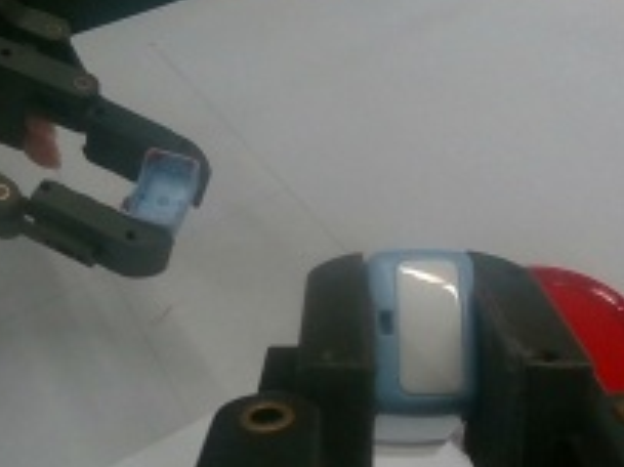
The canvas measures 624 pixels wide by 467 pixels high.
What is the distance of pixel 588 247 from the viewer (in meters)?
0.274

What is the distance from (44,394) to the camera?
0.851 feet

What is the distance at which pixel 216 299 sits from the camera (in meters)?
0.284

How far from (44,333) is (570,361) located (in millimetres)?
254

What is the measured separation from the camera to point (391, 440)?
0.318 ft

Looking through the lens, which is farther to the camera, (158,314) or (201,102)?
(201,102)

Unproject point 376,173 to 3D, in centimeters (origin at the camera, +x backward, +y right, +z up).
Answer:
(-33.2, 3.2, 2.9)

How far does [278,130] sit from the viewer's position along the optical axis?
0.369m

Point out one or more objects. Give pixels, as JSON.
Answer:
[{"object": "white window", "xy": [428, 336]}]

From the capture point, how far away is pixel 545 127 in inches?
13.40

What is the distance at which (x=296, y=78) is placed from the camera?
40.6 cm

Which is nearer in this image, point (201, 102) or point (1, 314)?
point (1, 314)

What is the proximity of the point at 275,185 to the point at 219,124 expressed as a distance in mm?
69

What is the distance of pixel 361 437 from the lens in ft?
0.249

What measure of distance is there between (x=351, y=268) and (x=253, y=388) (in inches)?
6.29

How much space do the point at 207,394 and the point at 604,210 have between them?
18.7cm

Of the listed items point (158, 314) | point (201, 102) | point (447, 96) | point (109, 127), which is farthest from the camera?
point (201, 102)

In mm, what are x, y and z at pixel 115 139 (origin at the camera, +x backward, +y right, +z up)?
(-215, -61, 29)
